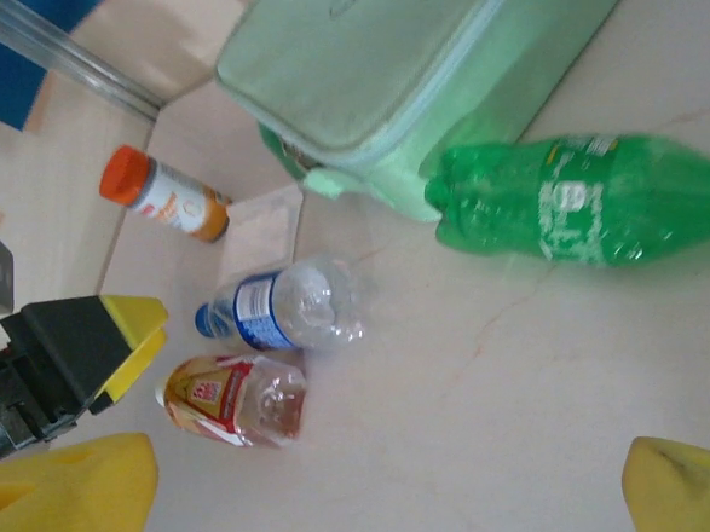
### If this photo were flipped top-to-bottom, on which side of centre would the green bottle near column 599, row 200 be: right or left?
Right.

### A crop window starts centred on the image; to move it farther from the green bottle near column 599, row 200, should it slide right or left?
Left.

